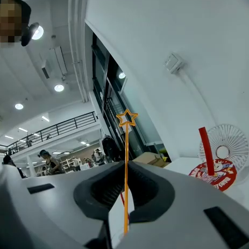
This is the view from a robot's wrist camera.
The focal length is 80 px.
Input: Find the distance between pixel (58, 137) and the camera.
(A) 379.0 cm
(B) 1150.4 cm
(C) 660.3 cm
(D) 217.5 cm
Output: (A)
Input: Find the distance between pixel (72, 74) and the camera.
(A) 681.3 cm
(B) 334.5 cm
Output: (B)
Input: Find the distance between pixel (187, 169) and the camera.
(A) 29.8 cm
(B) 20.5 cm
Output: (A)
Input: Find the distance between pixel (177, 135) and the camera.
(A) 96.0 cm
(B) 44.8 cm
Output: (B)
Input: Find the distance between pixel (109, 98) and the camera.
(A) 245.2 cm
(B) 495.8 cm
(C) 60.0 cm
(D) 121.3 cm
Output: (A)
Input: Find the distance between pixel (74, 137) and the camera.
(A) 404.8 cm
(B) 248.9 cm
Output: (A)
